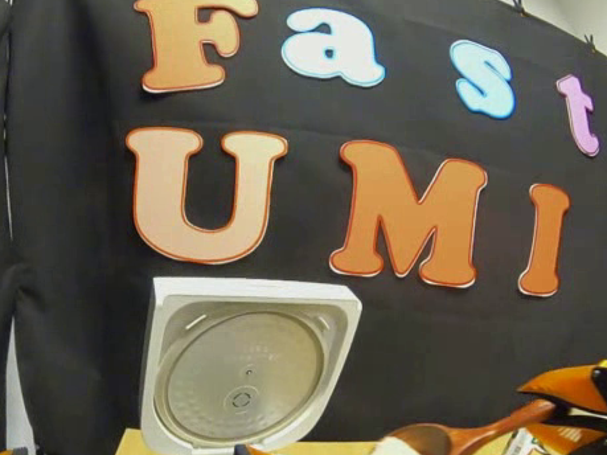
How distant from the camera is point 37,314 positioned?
2.701 feet

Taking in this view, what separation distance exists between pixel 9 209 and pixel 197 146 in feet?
1.536

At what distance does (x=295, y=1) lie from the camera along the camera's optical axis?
0.933m

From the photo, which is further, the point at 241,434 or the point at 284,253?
the point at 284,253

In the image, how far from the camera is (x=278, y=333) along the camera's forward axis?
45.1cm

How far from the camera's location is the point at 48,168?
833 millimetres

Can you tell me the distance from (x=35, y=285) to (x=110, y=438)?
20.09 inches

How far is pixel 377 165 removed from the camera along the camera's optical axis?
938 millimetres

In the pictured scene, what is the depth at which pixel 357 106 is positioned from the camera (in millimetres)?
941

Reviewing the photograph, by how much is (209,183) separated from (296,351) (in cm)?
54.0

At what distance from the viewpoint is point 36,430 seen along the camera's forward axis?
80.8 centimetres

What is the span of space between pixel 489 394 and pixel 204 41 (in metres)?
1.204

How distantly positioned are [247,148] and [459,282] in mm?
595

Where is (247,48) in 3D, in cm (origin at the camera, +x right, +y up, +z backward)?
(-9.0, 47.3, -91.0)

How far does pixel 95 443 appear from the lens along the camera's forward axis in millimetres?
873

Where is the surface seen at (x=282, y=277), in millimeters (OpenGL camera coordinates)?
(-45, -120, -911)

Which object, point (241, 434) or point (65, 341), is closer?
point (241, 434)

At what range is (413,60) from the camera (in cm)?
97.0

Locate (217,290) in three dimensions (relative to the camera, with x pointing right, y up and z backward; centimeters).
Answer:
(-8.4, -7.0, -40.6)

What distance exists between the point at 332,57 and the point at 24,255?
2.963 ft
